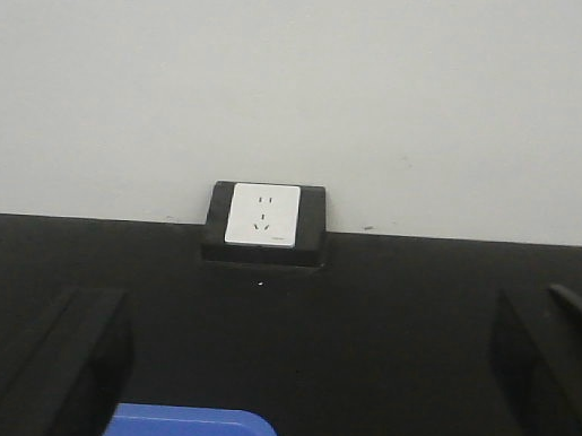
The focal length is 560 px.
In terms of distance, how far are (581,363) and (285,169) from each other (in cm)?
65.3

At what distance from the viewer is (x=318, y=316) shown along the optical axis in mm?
601

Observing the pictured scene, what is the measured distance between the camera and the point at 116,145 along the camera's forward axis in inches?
29.57

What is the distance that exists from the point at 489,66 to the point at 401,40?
0.108 meters

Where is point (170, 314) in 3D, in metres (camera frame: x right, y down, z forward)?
(-0.128, 0.102, 0.609)

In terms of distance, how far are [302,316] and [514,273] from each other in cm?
26.4

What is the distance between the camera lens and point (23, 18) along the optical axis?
0.693 metres

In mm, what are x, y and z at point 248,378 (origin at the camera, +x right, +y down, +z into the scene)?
(-39, 147, 525)

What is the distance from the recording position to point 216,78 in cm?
69.2

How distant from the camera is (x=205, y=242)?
697 mm

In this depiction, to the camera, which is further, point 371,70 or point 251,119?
point 251,119

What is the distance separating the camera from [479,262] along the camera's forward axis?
685mm

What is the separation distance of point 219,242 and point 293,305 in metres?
0.133

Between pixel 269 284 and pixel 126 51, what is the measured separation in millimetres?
338

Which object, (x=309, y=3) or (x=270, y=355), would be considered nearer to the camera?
(x=270, y=355)

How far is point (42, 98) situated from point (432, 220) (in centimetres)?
53.5

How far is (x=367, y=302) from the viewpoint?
621 millimetres

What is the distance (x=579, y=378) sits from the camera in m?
0.086

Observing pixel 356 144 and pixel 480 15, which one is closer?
pixel 480 15

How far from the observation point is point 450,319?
0.593 meters

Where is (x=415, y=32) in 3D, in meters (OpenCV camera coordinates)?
(0.144, -0.216, 0.634)

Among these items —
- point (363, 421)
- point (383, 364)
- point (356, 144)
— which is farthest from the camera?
point (356, 144)

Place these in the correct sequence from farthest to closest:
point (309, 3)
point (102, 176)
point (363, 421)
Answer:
1. point (102, 176)
2. point (309, 3)
3. point (363, 421)
